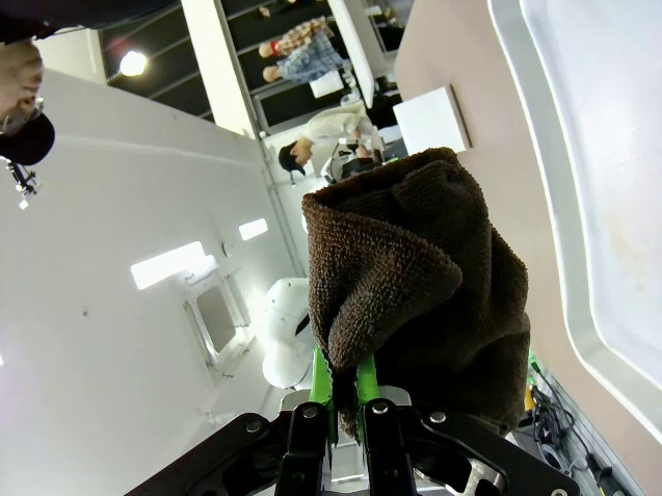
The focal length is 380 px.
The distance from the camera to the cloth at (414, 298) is 11.8cm.
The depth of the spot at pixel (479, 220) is 13.0cm.
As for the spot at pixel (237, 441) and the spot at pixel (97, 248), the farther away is the spot at pixel (97, 248).
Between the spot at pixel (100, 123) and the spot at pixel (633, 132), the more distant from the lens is the spot at pixel (100, 123).
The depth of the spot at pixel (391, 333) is 12.3cm.
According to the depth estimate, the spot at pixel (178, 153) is 346.6cm from the camera.
